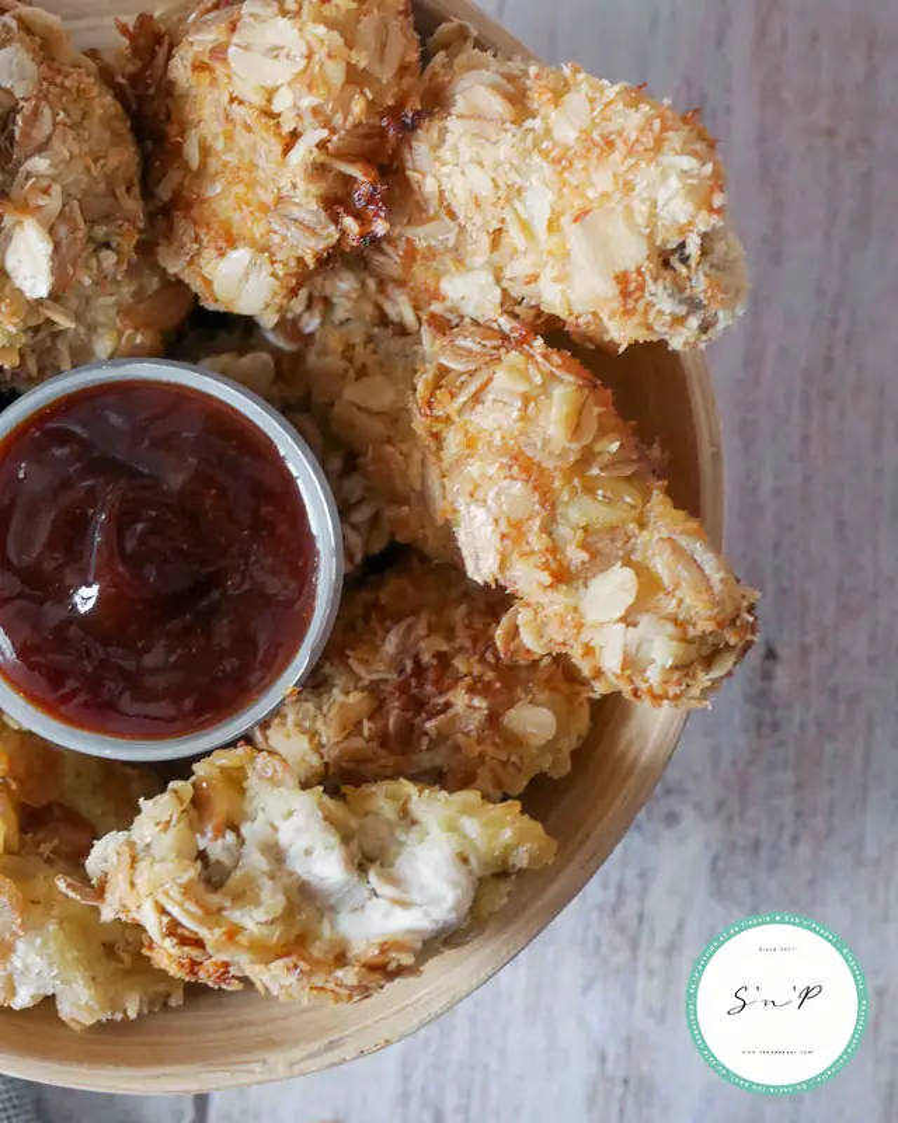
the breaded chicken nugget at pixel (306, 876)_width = 3.8 cm
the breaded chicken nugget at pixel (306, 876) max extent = 7.3 cm
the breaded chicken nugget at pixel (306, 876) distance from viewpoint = 31.5 cm
